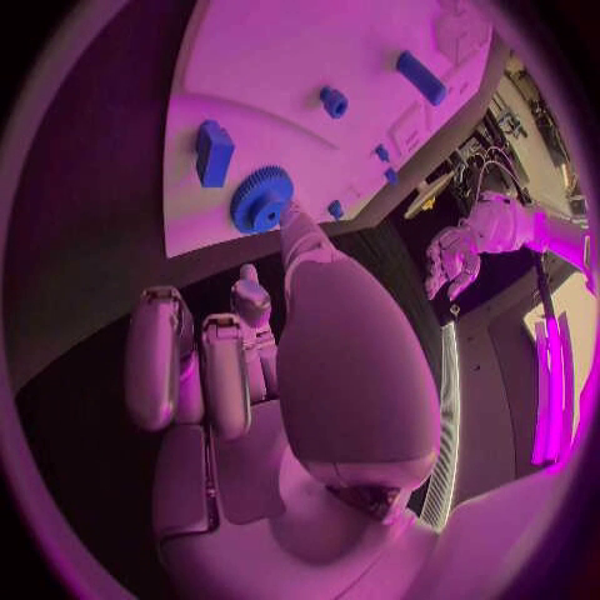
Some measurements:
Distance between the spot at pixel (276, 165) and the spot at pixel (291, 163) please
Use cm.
1.6 centimeters
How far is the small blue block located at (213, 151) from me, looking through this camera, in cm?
5.9 centimeters
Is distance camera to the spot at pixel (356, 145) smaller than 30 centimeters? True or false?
true
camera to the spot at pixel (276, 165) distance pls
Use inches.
4.8 inches
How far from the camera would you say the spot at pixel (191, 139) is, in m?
0.069 meters
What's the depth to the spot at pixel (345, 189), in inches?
9.1 inches
